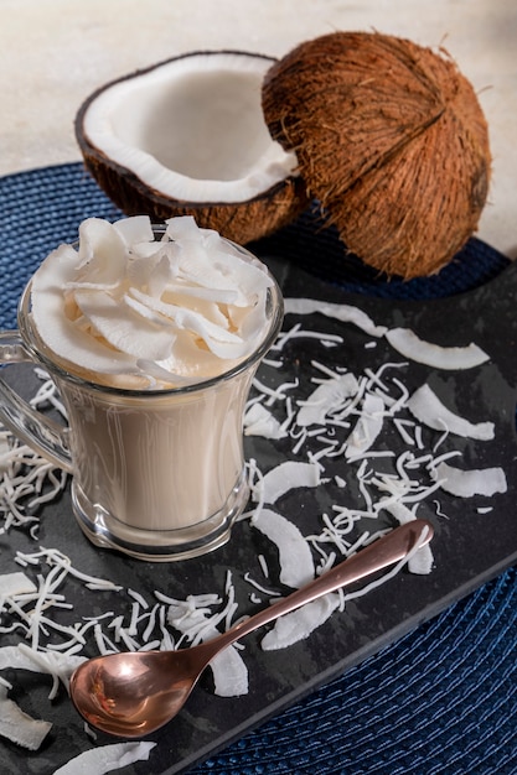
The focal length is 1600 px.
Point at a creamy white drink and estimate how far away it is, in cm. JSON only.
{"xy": [154, 375], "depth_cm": 46.6}
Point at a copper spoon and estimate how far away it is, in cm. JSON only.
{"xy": [176, 674], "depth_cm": 50.0}
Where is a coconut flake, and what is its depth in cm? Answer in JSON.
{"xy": [435, 350], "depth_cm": 60.9}
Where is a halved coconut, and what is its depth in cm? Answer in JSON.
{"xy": [192, 145], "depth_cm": 71.5}
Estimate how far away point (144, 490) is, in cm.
51.6
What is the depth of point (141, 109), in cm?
69.1
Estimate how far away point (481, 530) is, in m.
0.55
